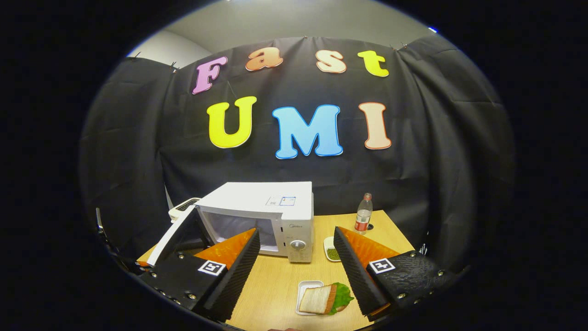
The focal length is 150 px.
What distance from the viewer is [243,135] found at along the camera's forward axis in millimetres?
697

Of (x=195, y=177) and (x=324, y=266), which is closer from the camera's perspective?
(x=324, y=266)

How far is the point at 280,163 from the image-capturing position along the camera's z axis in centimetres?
75.5

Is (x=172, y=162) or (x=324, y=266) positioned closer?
(x=324, y=266)

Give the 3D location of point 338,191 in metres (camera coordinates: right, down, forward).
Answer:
(0.235, 0.142, 0.756)

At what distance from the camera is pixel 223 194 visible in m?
0.516

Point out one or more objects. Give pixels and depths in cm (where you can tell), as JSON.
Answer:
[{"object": "sandwich", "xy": [324, 298]}, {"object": "small white tray", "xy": [303, 287]}, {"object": "white microwave", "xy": [271, 216], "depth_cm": 39.0}]

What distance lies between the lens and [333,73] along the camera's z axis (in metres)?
0.633

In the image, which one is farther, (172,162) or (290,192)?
(172,162)

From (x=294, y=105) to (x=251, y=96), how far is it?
9.19 inches

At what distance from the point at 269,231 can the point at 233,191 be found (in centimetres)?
23.1

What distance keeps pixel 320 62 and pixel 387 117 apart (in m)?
0.521

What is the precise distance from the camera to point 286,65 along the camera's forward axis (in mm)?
625

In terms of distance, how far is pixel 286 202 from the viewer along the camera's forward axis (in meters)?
0.441

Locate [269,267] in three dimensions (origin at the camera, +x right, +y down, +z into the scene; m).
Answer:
(-0.090, 0.395, 0.403)

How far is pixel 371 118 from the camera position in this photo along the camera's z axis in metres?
0.678

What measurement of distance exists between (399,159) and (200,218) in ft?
3.341

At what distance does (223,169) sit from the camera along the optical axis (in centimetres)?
74.8
